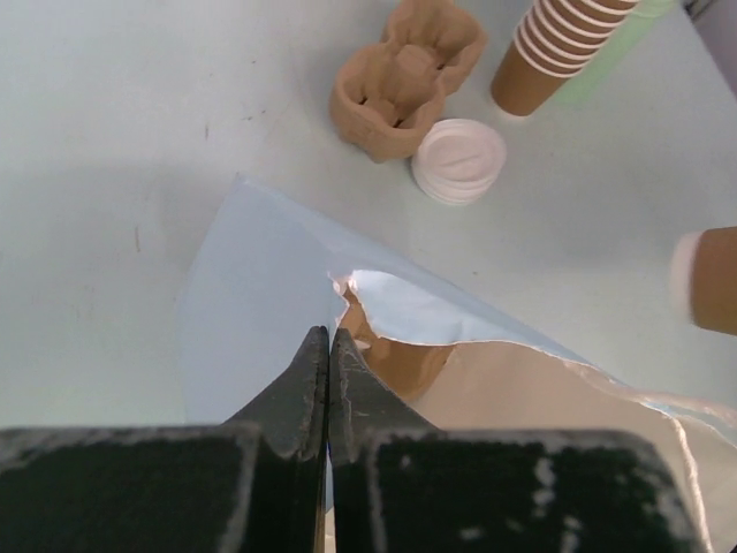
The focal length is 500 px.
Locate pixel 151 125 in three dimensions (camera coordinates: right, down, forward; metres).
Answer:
(-0.225, -0.157, 0.496)

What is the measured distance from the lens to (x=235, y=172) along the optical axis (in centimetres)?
50.1

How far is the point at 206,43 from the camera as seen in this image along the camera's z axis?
55.6 cm

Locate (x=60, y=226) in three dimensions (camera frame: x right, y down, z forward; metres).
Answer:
(-0.280, -0.046, 0.430)

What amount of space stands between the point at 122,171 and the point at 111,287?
12.2 centimetres

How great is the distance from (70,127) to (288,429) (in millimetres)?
516

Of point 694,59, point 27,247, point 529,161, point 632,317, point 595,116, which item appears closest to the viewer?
point 27,247

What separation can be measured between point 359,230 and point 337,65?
228 mm

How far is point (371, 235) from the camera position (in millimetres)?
516

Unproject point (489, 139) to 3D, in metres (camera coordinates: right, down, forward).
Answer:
(0.131, -0.149, 0.548)

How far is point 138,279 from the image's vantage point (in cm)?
43.1

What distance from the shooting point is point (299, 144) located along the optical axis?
535mm

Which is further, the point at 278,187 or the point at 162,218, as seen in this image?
the point at 278,187

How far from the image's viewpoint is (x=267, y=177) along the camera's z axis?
0.51 m

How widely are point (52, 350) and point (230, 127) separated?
0.922 ft

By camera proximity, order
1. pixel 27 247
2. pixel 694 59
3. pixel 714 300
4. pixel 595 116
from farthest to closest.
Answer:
pixel 694 59, pixel 595 116, pixel 27 247, pixel 714 300

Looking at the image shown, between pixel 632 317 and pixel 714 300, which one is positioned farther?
pixel 632 317

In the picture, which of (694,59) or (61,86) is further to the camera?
(694,59)

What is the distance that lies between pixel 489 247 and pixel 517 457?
533 millimetres

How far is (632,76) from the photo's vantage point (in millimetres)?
740

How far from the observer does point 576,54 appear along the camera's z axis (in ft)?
1.76

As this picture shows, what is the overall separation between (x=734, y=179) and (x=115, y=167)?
2.573 ft

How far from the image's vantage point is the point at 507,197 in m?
0.58
